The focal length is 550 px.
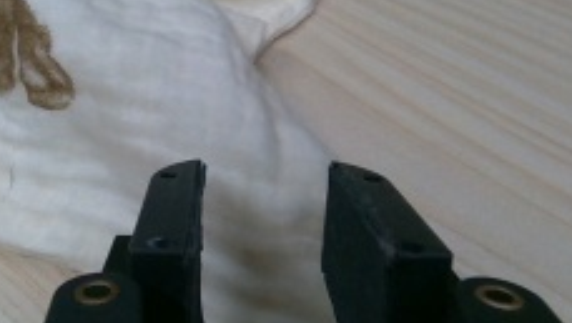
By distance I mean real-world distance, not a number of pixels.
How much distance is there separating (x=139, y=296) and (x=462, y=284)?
1.63 inches

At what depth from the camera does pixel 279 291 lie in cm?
11.9

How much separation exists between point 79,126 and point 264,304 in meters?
0.060

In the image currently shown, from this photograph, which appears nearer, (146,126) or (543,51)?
(146,126)

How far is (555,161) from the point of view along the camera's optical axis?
0.164 meters

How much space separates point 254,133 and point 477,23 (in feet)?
0.339

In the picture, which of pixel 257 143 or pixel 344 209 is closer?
pixel 344 209

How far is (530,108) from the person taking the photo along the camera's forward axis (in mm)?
173

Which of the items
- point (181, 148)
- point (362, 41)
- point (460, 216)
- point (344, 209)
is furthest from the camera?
point (362, 41)

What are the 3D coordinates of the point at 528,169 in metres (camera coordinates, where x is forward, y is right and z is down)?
(0.162, 0.066, 0.002)

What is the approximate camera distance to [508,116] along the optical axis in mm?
171

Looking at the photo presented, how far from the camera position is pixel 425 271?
7.3 centimetres

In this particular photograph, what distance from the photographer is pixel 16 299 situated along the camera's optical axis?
12.7 cm

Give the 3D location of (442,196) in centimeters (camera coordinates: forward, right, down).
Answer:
(15.5, 4.2, 1.0)

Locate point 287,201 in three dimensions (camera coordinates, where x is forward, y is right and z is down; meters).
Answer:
(0.125, 0.000, 0.009)

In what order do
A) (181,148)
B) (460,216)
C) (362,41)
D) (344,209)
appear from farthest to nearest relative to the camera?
(362,41) > (460,216) > (181,148) > (344,209)

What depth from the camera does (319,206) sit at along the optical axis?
5.05 inches

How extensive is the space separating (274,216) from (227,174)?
0.014m

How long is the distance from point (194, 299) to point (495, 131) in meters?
0.123

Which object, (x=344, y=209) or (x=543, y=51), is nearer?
(x=344, y=209)

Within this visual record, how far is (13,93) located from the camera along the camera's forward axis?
12.8 cm

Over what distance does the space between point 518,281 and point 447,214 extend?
0.023m

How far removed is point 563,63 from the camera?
0.184m
